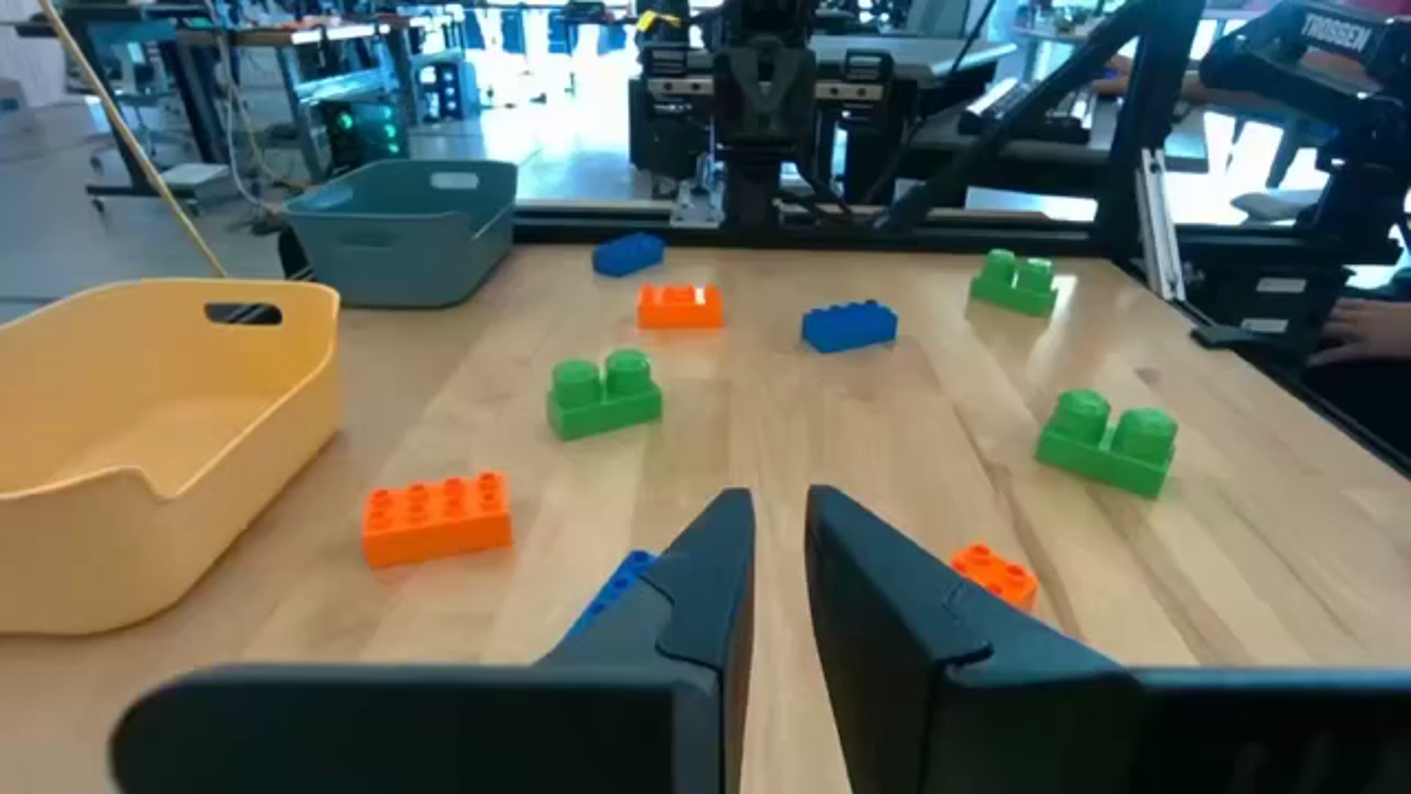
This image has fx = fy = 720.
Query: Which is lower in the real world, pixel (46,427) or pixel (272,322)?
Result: pixel (46,427)
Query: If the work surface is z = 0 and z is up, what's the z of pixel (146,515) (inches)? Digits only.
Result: 1.9
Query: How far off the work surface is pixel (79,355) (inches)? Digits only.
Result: 2.2
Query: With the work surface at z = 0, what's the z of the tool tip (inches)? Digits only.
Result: 5.8
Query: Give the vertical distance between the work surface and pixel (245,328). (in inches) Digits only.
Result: 2.1
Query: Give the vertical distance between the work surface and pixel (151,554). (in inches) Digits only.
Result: 1.2
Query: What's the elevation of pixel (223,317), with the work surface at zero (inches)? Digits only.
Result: 2.2
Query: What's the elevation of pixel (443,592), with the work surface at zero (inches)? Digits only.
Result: 0.0
